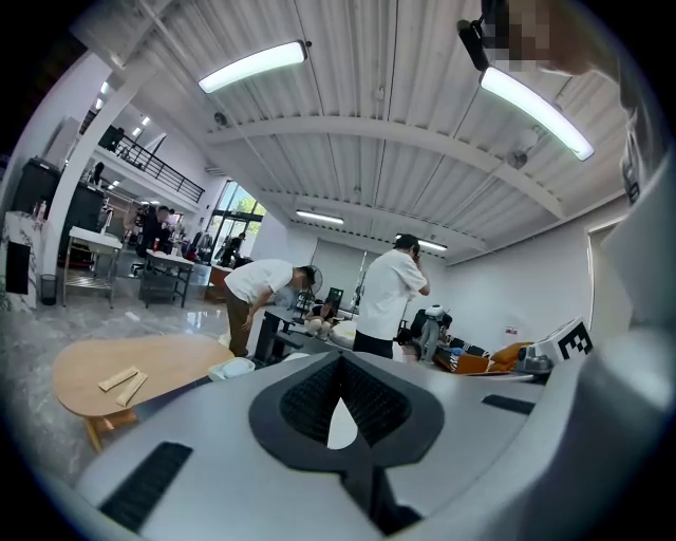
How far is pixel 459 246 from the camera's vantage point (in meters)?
3.45

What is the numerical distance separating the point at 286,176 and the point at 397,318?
10.503ft

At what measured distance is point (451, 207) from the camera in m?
2.33

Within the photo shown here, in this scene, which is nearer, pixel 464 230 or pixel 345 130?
pixel 345 130

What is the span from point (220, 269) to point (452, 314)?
576.7 cm

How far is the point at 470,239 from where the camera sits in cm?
283.3

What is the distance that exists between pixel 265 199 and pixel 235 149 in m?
1.70

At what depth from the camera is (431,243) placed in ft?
10.20

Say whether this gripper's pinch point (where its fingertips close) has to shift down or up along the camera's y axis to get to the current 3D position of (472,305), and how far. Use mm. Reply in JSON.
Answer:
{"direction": "down", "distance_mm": 778}

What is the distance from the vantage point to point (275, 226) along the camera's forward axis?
16.601 feet

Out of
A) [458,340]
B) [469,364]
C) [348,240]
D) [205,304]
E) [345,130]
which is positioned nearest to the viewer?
[345,130]

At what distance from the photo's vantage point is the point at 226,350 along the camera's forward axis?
34.74 inches

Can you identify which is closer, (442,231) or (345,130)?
(345,130)

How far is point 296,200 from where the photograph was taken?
3542 mm

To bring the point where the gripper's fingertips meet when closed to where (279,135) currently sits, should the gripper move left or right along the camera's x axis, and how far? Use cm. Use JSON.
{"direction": "left", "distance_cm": 86.3}

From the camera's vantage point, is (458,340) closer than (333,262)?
Yes

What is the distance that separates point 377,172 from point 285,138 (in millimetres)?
1452

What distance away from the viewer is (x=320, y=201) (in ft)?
11.17

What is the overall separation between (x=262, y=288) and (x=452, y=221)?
3.41m

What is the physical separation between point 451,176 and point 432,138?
2.446 ft

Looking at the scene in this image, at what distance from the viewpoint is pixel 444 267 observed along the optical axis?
452.3cm

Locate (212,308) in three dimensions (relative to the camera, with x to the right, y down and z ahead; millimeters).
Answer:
(-2432, 723, 2551)

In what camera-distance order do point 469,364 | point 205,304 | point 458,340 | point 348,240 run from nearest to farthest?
point 469,364, point 205,304, point 458,340, point 348,240

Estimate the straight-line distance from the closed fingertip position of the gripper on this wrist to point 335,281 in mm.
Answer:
4749

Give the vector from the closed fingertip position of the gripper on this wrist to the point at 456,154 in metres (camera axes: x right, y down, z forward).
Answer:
(1.219, -1.266, 1.108)

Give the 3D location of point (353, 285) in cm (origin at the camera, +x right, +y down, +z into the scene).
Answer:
(41.8, 46.1, 472.8)

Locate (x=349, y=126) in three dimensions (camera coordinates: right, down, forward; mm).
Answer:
(106, -1568, 1376)
